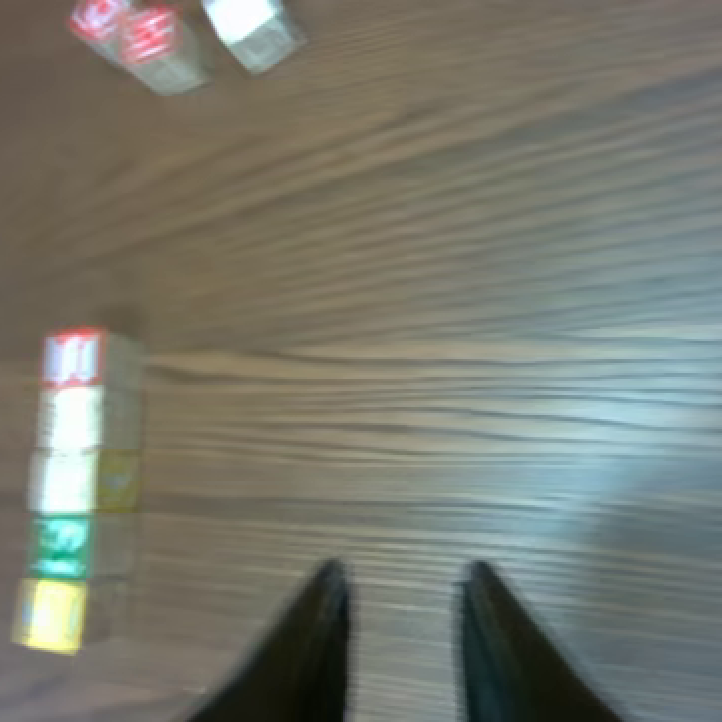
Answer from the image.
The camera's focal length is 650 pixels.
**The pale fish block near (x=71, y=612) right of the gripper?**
no

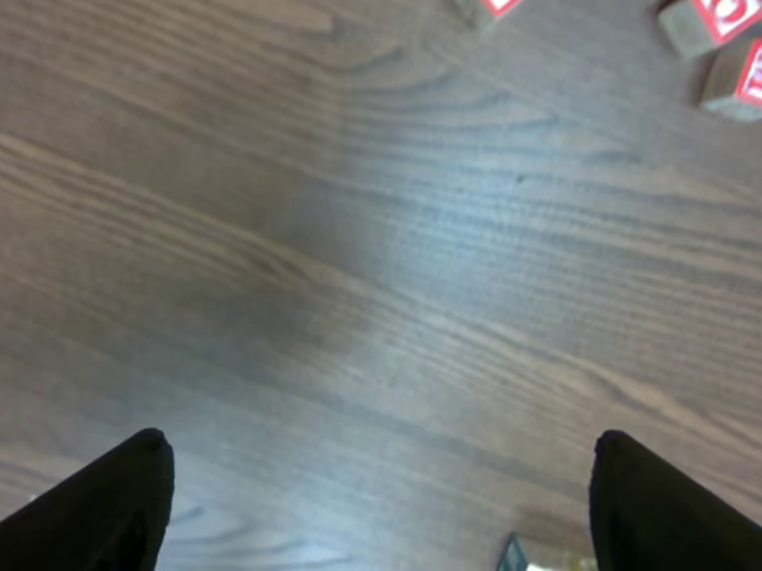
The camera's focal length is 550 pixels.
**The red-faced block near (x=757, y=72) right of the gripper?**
yes

